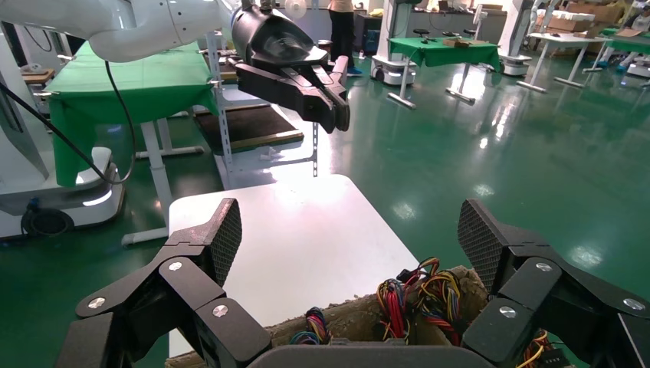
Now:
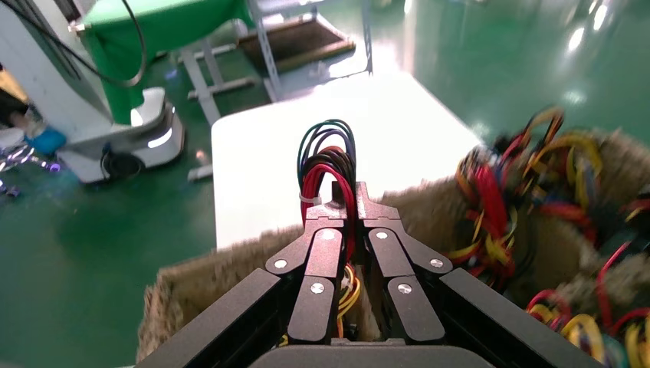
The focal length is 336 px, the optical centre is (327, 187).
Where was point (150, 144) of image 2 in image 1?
[85, 204]
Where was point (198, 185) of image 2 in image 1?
[131, 251]
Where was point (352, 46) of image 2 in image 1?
[302, 135]
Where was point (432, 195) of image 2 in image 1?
[361, 306]
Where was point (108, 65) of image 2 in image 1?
[67, 129]
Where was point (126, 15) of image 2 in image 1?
[98, 91]
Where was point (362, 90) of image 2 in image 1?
[309, 186]
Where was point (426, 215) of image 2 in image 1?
[356, 320]
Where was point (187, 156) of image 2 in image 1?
[123, 218]
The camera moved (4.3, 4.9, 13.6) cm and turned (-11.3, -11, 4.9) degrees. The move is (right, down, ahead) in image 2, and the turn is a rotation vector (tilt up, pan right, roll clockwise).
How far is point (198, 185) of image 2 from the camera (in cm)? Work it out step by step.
Match in image 1: (131, 251)
Lens distortion: small
Corrected for the turn = (131, 251) rotated by (11.3, 11, -4.9) degrees = (215, 194)
Shift in x = 215 - 198 = 17 px
Pixels from centre = 215 - 327 = -112 px
Depth = (focal length * move right - pixels from centre * move ahead) / shift = (336 * 4.3 - (-112) * 13.6) / 17 = (1444.8 - (-1523.2)) / 17 = 2968 / 17 = 174.6 cm
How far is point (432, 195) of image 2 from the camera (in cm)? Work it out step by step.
Match in image 1: (361, 306)
Lens distortion: small
Corrected for the turn = (361, 306) rotated by (11.3, 11, -4.9) degrees = (432, 233)
Shift in y = 233 - 195 = 38 px
Pixels from centre = 233 - 187 = 46 px
Depth = (focal length * move down - pixels from centre * move ahead) / shift = (336 * 4.9 - 46 * 13.6) / 38 = (1646.4 - 625.6) / 38 = 1020.8 / 38 = 26.9 cm
